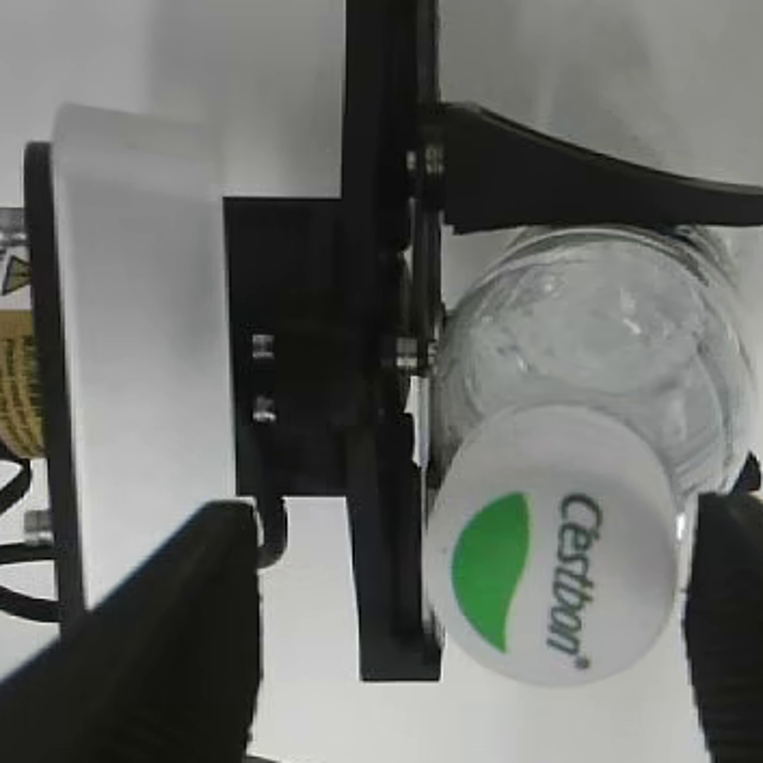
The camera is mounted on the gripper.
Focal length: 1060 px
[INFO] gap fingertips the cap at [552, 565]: 0.012 m
